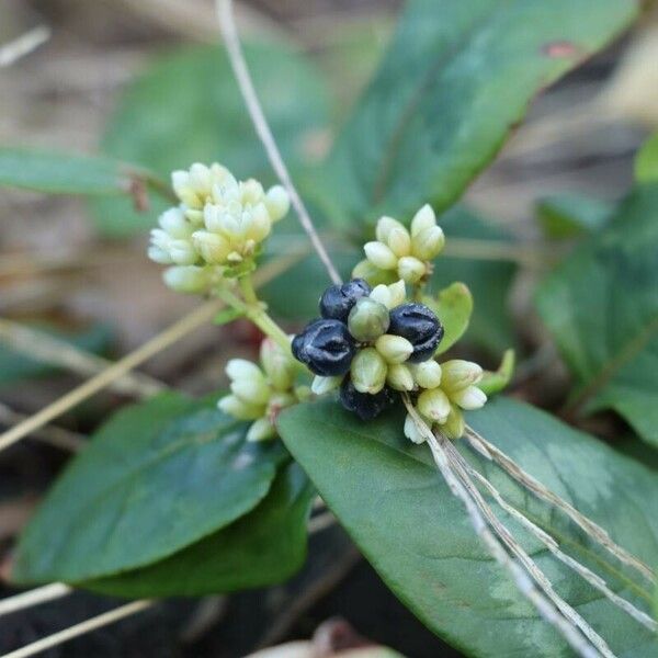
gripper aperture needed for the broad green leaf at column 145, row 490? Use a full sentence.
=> The broad green leaf at column 145, row 490 measures 10 mm across.
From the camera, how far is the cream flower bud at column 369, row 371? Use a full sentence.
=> The estimated depth of the cream flower bud at column 369, row 371 from the camera is 87 mm.
